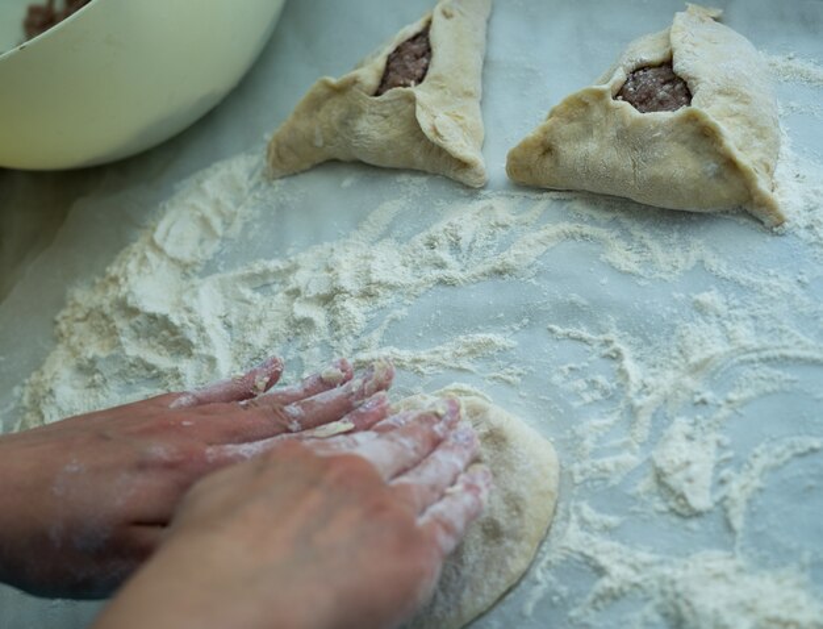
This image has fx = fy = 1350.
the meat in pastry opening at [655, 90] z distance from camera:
22.8 inches
